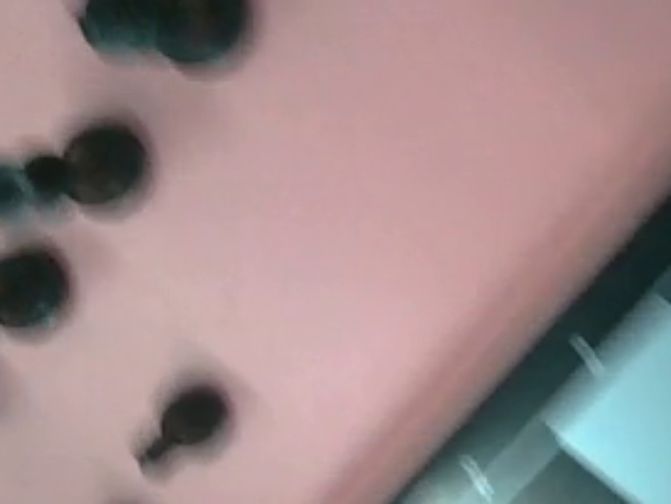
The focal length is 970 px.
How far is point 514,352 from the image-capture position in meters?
0.174

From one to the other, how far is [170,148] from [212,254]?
2.3 centimetres

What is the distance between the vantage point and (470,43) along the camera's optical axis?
0.580 feet

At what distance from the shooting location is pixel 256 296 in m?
0.199

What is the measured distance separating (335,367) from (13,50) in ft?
0.299

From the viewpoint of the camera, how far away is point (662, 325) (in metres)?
0.165

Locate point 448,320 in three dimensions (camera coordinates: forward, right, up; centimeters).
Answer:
(18.7, 2.2, -1.4)

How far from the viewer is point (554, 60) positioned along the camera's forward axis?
0.173m

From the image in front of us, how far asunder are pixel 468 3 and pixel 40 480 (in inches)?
5.59

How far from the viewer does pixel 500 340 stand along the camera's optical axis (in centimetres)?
18.0

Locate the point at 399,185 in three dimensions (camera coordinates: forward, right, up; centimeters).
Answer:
(18.6, 1.2, 1.2)

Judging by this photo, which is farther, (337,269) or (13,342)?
(13,342)

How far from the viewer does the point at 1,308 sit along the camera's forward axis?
7.80 inches

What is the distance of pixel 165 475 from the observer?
0.213 m

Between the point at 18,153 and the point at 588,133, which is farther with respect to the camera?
the point at 18,153

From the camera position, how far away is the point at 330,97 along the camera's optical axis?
186mm

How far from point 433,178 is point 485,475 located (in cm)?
5.7

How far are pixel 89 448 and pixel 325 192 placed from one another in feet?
0.268

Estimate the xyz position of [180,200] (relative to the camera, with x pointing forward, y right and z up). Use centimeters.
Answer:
(19.9, -3.1, 1.0)

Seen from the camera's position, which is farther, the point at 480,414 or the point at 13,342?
the point at 13,342

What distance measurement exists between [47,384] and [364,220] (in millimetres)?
83
